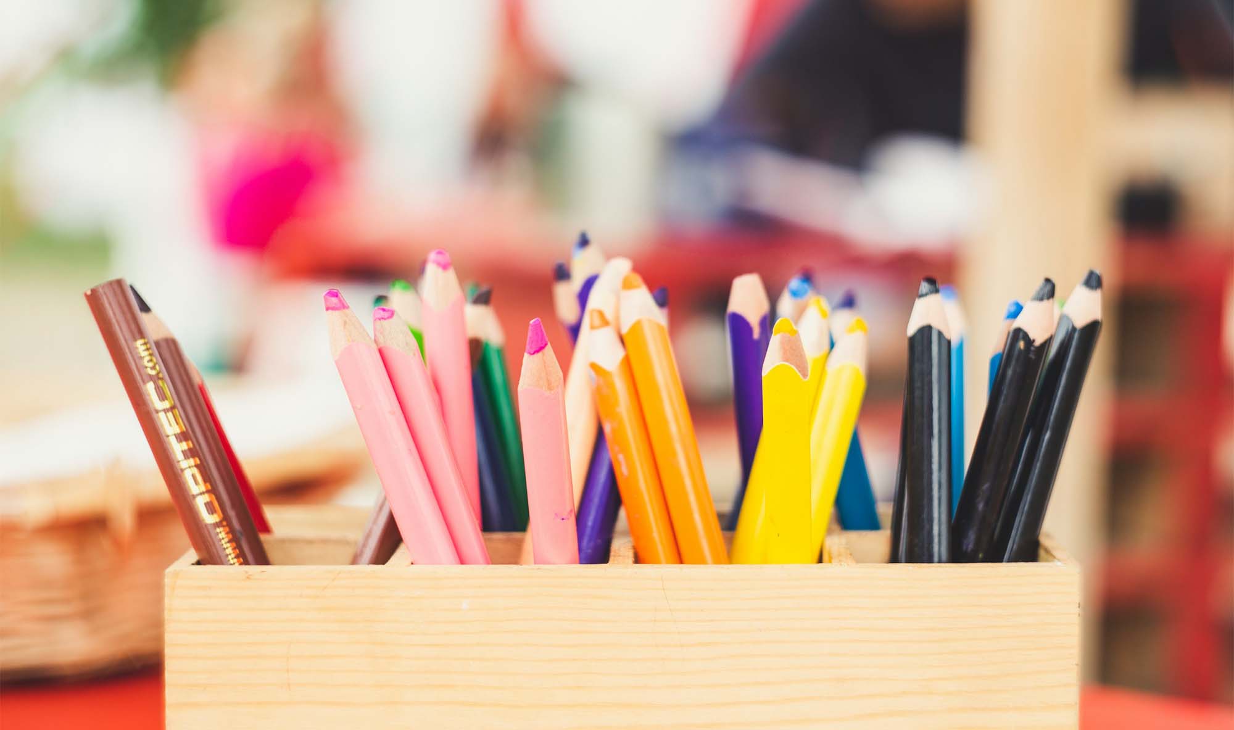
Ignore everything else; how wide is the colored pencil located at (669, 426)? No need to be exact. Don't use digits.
Ten millimetres.
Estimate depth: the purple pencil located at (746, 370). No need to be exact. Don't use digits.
Three hundred forty-five millimetres.
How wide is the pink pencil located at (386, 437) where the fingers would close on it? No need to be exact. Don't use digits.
Eleven millimetres.
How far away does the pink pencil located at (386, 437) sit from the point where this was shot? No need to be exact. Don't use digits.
Three hundred three millimetres.
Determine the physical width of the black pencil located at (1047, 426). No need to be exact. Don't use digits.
Ten millimetres.
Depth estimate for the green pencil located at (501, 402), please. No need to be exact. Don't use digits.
Three hundred fifty-seven millimetres.
